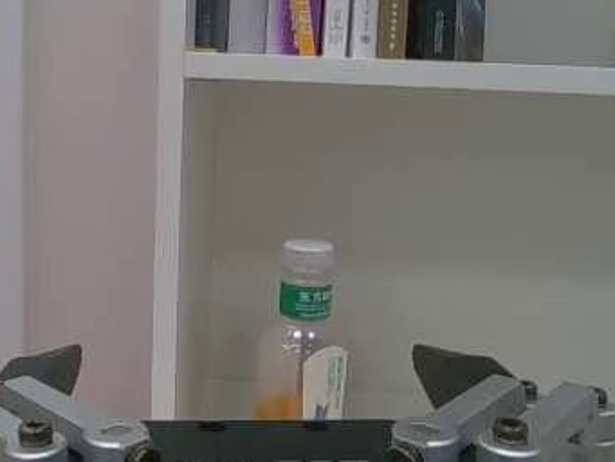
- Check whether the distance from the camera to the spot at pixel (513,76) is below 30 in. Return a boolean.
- True
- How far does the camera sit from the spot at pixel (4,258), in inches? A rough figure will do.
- ~30 in.
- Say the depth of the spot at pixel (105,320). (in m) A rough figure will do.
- ~0.78 m.
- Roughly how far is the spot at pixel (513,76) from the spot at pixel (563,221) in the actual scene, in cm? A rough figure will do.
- ~34 cm.
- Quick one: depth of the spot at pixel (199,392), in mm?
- ~706 mm.
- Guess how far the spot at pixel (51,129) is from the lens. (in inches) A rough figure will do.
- ~29 in.
